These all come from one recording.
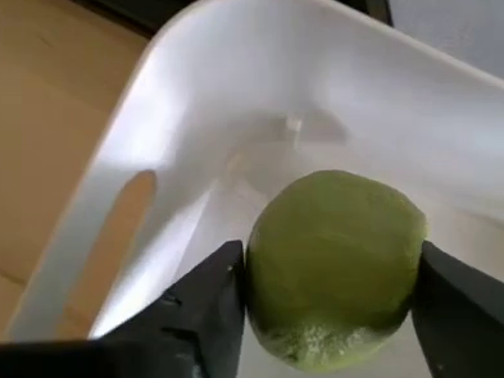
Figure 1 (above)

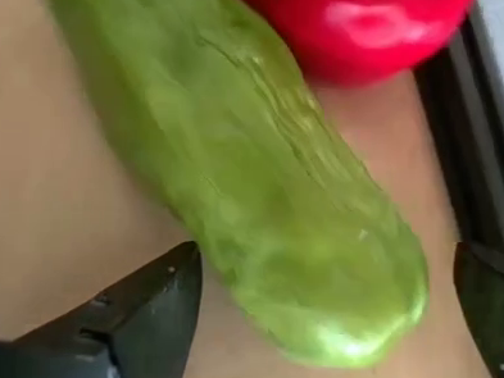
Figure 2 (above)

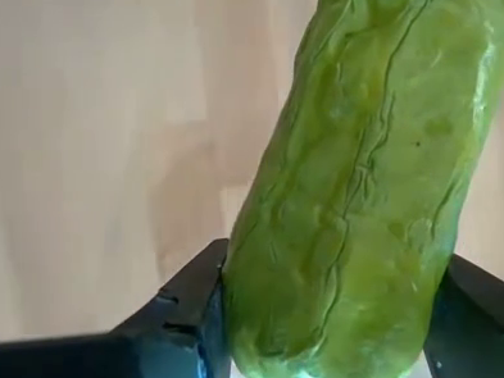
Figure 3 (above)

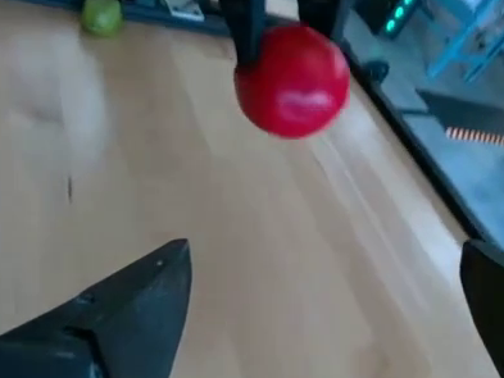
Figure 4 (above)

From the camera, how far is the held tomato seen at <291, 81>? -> 22.1 cm
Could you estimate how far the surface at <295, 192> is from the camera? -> 47.7 cm
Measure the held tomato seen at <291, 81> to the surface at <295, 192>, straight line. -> 26.4 cm
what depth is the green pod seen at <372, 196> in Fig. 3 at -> 7.9 cm
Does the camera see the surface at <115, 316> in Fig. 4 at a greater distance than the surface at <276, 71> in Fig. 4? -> no
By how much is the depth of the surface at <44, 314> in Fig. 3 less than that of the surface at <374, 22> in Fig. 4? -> 326.4 cm
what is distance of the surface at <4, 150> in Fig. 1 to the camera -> 15.9 cm
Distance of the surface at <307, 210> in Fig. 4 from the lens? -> 46.4 cm
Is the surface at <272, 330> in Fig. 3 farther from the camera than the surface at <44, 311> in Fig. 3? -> no
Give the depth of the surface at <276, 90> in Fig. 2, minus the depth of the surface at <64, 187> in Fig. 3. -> -19.2 cm
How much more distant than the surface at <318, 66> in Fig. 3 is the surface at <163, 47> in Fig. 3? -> 19.8 cm
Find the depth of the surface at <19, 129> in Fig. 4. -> 39.7 cm
